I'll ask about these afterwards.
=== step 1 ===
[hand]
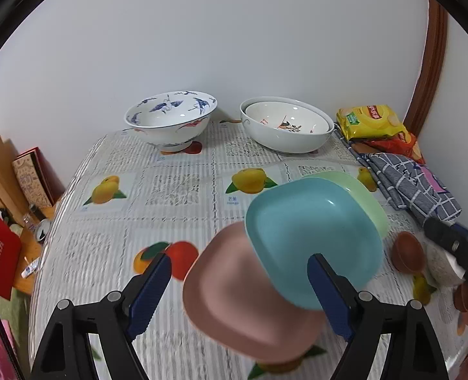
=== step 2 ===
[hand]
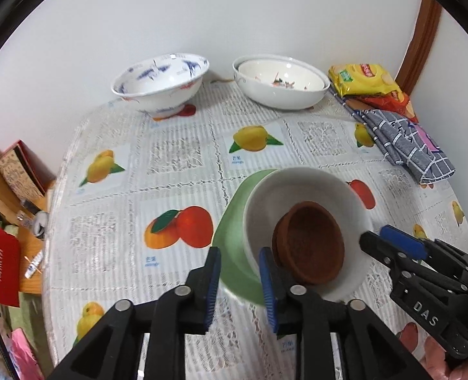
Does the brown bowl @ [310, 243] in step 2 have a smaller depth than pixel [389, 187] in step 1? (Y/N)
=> Y
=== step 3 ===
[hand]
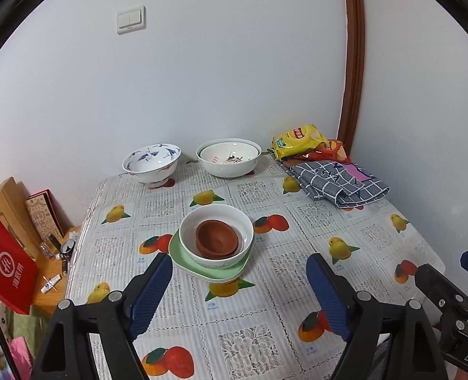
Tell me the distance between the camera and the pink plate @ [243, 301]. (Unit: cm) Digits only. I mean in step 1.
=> 18.3
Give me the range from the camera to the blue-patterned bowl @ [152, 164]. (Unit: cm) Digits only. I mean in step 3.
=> 60.9
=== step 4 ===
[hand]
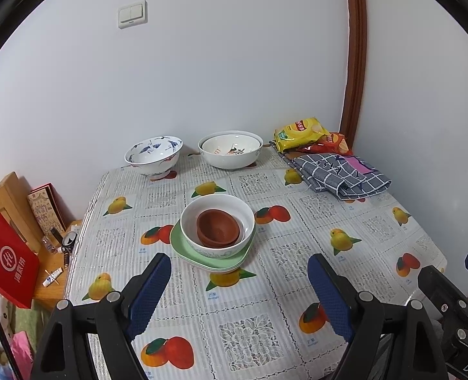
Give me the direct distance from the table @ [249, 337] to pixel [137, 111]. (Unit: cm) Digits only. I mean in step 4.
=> 66.4
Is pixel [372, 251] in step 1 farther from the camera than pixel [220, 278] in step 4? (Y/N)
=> N
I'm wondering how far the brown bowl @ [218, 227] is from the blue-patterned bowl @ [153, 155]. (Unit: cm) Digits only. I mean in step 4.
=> 40.7
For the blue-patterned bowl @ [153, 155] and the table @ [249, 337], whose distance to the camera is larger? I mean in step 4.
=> blue-patterned bowl
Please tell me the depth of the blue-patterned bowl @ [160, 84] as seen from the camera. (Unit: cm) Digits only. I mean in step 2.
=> 36.1
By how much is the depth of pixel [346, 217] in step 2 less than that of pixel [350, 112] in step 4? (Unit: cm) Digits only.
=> 53.0
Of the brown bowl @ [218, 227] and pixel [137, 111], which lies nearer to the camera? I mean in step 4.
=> brown bowl @ [218, 227]
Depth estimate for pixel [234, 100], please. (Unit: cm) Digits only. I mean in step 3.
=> 61.6
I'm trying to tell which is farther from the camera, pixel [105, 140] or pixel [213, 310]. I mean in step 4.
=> pixel [105, 140]
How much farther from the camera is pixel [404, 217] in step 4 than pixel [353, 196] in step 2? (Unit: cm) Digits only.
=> 23.1
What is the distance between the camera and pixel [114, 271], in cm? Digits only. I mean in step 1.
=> 19.7
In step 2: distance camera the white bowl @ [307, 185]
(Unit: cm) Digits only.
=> 18.1
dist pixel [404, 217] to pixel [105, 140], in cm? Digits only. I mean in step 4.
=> 96.5
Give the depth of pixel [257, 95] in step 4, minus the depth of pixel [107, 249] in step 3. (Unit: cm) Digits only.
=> 26.9
